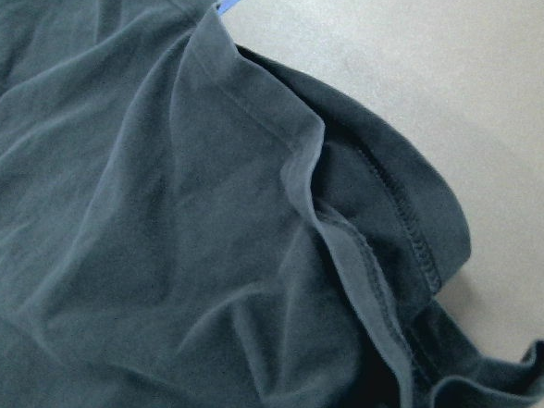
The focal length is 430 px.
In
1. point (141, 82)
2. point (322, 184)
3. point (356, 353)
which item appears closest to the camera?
point (356, 353)

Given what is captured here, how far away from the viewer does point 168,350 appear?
176 millimetres

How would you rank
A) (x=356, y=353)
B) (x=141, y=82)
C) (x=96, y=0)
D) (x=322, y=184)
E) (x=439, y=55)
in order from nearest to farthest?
(x=356, y=353), (x=322, y=184), (x=439, y=55), (x=141, y=82), (x=96, y=0)

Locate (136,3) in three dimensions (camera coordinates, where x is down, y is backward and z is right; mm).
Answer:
(-124, -262, -83)

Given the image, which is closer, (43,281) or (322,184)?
(322,184)

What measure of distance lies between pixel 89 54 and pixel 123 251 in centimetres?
13.6

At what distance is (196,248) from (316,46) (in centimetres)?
12.5

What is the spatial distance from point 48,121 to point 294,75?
0.548 ft

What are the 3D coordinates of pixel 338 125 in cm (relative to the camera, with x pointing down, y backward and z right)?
(-3.4, -18.5, 2.9)

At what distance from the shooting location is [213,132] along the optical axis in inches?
8.27

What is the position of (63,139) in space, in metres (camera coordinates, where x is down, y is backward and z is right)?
(-0.039, -0.254, -0.124)

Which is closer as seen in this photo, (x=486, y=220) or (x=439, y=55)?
(x=486, y=220)

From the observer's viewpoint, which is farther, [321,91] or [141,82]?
[141,82]

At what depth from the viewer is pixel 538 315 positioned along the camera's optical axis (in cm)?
15.6

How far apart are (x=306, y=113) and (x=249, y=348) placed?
0.330ft

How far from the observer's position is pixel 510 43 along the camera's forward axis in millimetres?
196

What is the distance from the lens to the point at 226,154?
20.5 cm

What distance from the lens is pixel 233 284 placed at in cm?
18.3

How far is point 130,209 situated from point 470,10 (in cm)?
19.3

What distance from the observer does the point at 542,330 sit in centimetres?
15.4

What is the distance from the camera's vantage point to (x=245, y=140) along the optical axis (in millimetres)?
204

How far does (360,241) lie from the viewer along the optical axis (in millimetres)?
164

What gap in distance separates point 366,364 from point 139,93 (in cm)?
17.9
